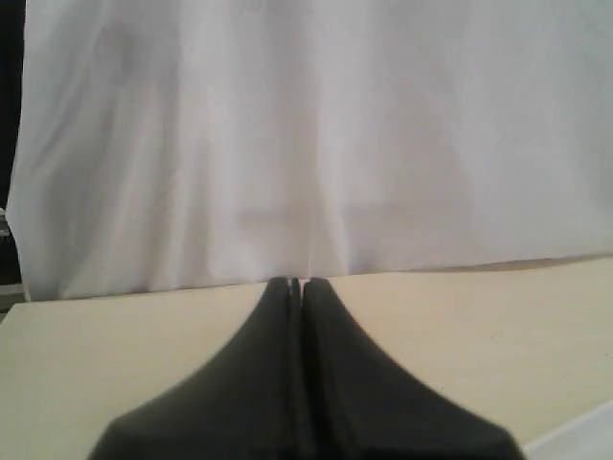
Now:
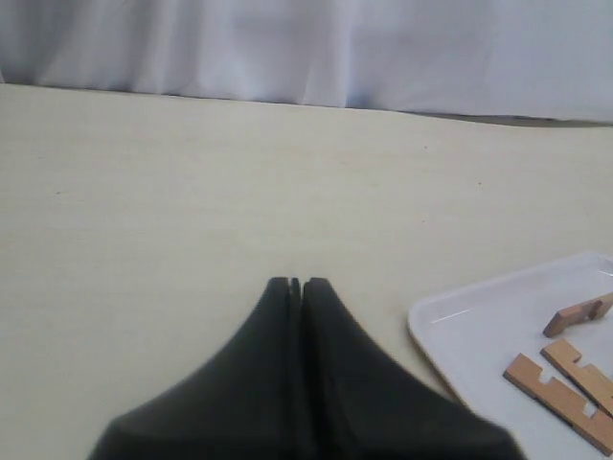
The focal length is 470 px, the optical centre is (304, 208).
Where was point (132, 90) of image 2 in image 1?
[148, 290]
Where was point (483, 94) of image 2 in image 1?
[476, 244]
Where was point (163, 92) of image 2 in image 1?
[176, 287]
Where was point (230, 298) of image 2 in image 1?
out of view
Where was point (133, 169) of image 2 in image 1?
[150, 372]
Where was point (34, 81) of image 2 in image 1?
[58, 297]
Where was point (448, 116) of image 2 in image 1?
[449, 269]
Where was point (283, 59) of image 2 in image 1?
[284, 241]
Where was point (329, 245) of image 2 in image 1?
hidden
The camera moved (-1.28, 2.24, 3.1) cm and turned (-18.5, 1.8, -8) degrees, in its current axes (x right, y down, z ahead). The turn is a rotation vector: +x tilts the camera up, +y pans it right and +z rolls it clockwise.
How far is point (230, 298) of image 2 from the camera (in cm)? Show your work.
Same point in image 1: out of view, so can't triangulate
Estimated depth ≈ 35.3 cm
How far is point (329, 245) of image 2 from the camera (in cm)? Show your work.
Same point in image 1: hidden, so can't triangulate
Estimated depth ≈ 41.8 cm
